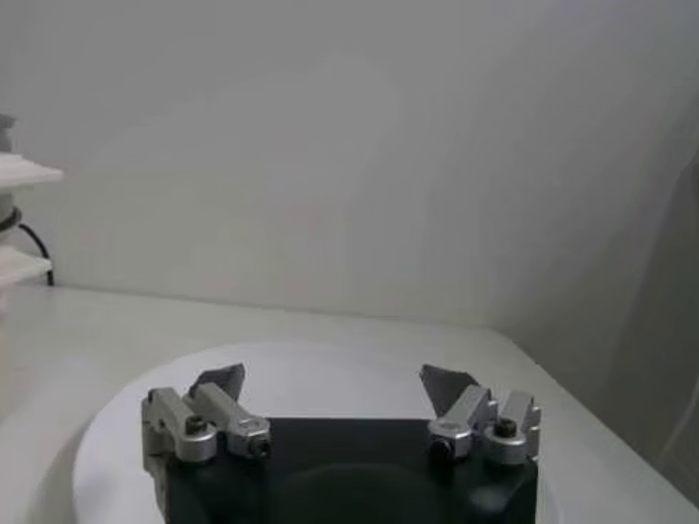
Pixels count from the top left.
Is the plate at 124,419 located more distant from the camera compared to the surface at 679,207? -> no
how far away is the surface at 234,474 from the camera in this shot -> 5.1 inches
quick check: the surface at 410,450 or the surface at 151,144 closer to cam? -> the surface at 410,450
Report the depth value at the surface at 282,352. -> 17.9 inches
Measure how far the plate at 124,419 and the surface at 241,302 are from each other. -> 12.9 inches
